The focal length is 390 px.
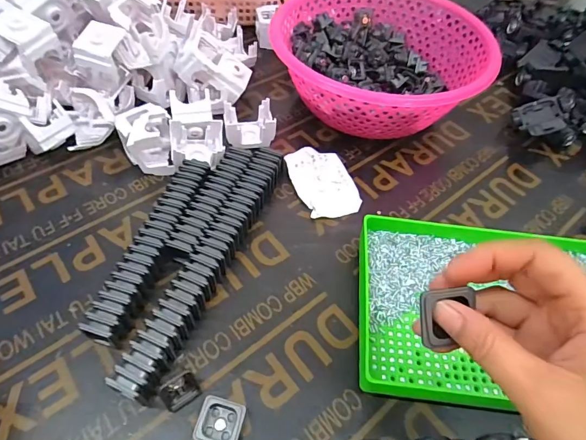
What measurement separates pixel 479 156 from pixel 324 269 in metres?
0.25

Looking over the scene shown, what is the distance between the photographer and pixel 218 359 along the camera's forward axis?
1.040ft

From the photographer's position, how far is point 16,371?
302mm

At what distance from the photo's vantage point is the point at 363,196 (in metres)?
0.42

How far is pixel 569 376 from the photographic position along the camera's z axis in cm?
16.6

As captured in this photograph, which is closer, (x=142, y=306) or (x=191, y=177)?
(x=142, y=306)

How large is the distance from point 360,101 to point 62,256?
12.79 inches

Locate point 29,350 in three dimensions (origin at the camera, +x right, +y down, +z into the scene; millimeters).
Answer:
(-209, 103, 311)

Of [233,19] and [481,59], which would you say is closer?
[481,59]

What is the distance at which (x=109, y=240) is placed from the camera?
1.225 feet

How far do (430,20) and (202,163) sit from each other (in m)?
0.36

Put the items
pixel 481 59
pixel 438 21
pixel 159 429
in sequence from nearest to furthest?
pixel 159 429 < pixel 481 59 < pixel 438 21

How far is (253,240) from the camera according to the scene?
0.39 meters

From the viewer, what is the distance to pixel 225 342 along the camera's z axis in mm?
326

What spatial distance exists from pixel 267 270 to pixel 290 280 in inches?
0.91

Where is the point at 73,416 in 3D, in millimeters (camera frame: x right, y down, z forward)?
(-160, 142, 287)

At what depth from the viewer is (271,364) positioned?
0.32 meters

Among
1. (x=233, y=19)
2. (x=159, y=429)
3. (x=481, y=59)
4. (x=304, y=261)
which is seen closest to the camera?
(x=159, y=429)

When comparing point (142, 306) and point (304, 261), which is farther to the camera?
point (304, 261)

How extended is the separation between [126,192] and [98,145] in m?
0.08

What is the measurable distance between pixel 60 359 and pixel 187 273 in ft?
0.38

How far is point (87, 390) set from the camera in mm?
297

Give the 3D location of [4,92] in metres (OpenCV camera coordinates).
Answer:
(-0.287, -0.127, 0.384)
